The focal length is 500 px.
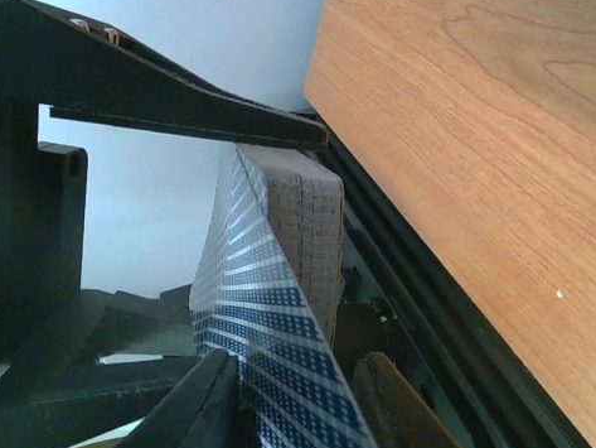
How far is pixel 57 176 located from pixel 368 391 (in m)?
0.112

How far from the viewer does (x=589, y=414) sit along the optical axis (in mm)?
201

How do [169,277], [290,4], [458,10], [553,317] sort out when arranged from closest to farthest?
[553,317] < [458,10] < [290,4] < [169,277]

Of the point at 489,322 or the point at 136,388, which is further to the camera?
the point at 489,322

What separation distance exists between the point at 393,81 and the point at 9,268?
0.277m

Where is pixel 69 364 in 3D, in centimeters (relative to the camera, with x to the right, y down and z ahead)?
(-6.2, 3.8, 13.4)

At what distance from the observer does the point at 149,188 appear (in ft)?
1.850

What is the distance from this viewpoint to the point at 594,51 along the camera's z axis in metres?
0.196

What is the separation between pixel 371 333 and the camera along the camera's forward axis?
12.64 inches

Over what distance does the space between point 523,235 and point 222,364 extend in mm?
192

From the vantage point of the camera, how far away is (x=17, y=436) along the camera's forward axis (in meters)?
0.118

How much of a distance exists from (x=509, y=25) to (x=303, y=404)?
23.5 centimetres

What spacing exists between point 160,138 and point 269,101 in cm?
12.5

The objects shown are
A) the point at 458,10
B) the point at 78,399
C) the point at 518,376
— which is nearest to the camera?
the point at 78,399

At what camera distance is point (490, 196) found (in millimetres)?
252

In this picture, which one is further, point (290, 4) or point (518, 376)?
point (290, 4)

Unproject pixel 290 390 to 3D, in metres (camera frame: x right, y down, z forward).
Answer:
(-0.001, 0.023, 0.069)

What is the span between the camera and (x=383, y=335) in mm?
323

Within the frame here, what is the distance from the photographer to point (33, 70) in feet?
0.318

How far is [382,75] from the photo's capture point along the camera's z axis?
0.351 metres

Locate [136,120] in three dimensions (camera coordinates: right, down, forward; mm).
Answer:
(-35, -22, 105)

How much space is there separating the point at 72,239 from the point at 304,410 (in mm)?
122

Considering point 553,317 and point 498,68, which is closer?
point 553,317
